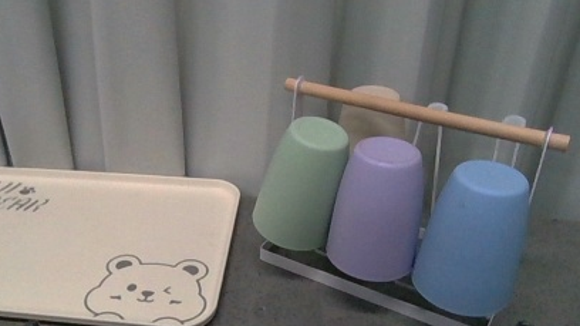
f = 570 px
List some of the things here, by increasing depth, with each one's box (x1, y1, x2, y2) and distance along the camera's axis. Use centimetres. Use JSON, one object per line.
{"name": "pastel plastic cup", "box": [412, 161, 529, 317], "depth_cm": 41.9}
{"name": "pastel plastic cup", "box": [327, 137, 425, 282], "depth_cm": 45.3}
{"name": "pastel plastic cup", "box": [253, 117, 350, 251], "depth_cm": 50.5}
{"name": "pastel plastic cup", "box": [337, 85, 407, 152], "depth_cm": 54.8}

